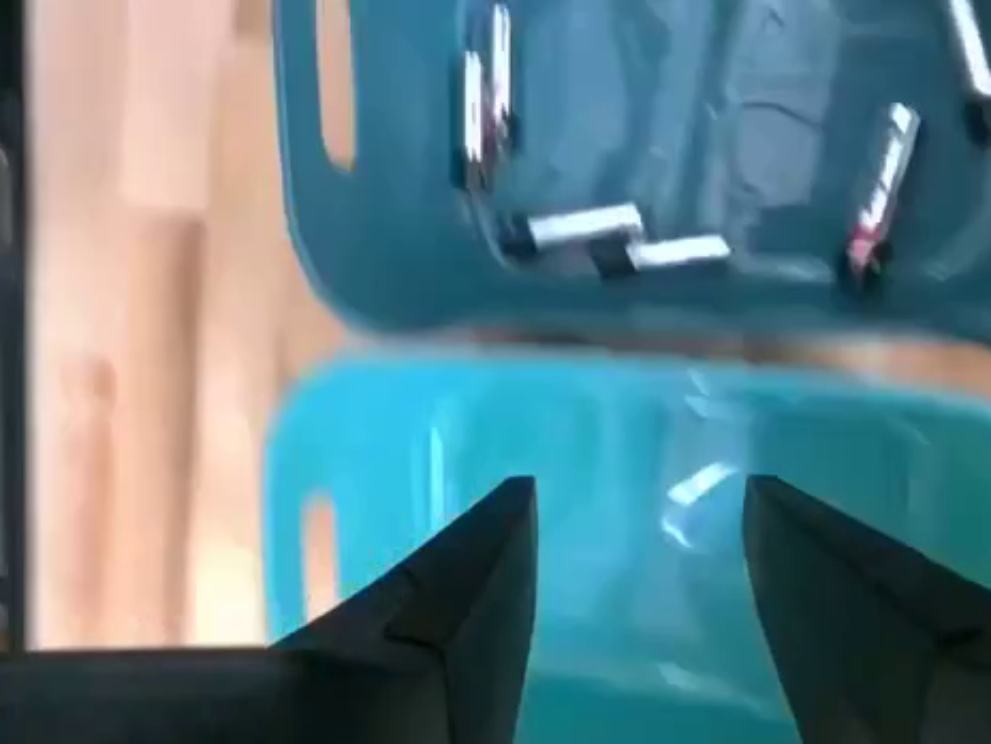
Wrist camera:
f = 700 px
The dark blue bin at (746, 193) is out of line with the gripper, and to fix that it must be moved in the image to the left.
The answer for where the dark blue bin at (746, 193) is vertically in the image relative to the teal bin at (658, 537) is up.
For it to be horizontally centred in the picture, the teal bin at (658, 537) would have to travel to the left.
